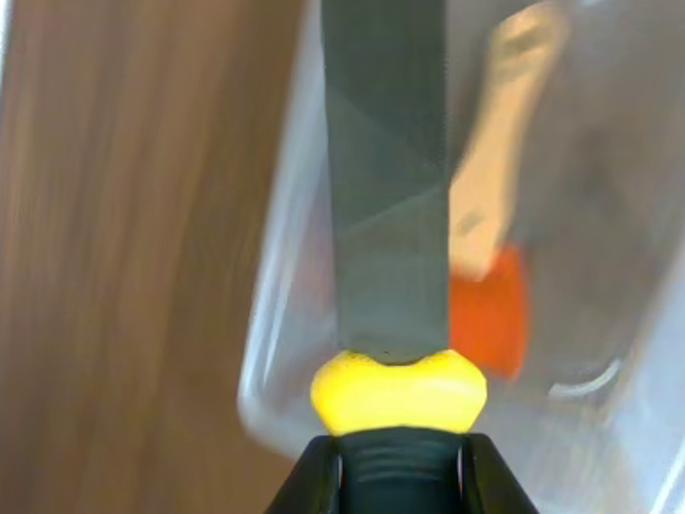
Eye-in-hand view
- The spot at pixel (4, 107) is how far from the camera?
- ~391 mm
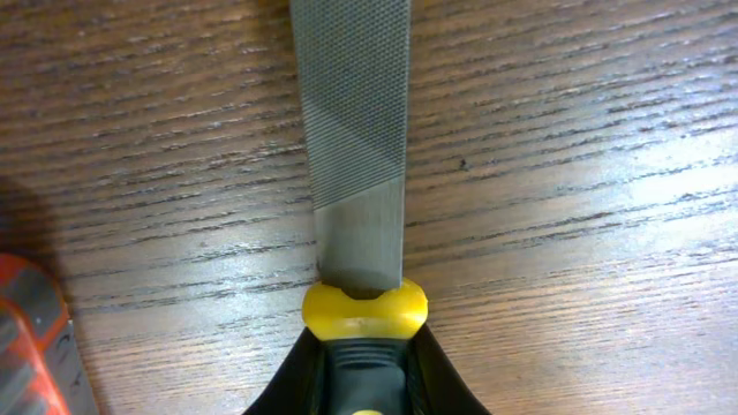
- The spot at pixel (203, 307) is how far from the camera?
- ~88 mm
